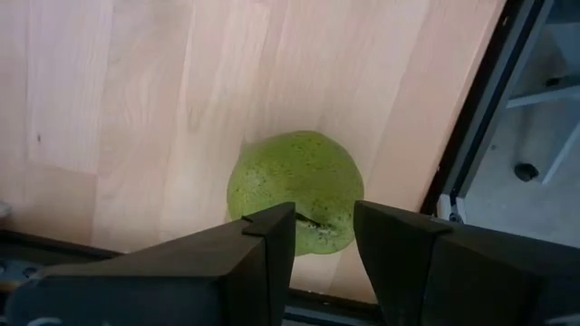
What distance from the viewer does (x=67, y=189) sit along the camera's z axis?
8.16 inches

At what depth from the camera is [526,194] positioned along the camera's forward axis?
111.6 centimetres

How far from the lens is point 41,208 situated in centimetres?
21.1

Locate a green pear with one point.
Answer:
(295, 191)

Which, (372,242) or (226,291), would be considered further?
(372,242)

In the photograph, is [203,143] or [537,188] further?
[537,188]

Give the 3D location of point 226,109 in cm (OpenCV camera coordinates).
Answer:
(-4.4, -3.8, 19.6)

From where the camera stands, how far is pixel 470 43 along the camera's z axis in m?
0.192

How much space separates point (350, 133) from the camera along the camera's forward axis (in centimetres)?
20.7

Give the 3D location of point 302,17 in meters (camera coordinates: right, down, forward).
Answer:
(0.006, -0.092, 0.181)

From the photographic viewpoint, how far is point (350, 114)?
202 millimetres

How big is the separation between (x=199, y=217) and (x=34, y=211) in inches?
4.65

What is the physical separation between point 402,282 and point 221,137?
0.158 meters

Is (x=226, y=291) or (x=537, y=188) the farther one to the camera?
(x=537, y=188)

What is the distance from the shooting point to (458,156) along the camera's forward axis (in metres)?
0.213

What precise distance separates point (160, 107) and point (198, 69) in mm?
36

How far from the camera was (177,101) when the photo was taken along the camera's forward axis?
0.192 meters

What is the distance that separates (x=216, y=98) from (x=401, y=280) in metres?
0.160
